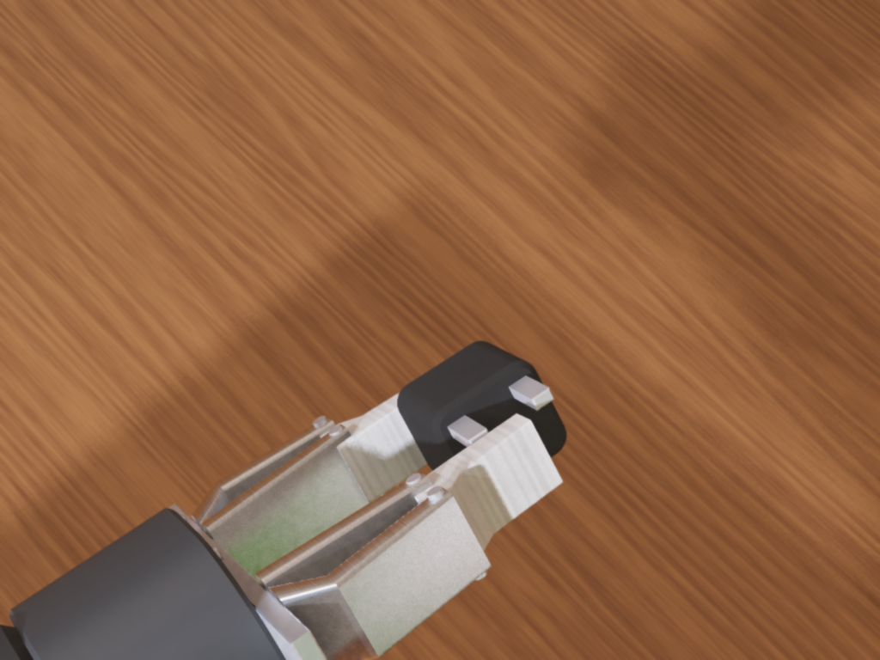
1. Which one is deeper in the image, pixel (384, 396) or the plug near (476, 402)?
pixel (384, 396)
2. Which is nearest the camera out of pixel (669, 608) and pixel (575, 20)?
pixel (669, 608)
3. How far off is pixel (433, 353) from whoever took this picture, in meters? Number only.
1.60
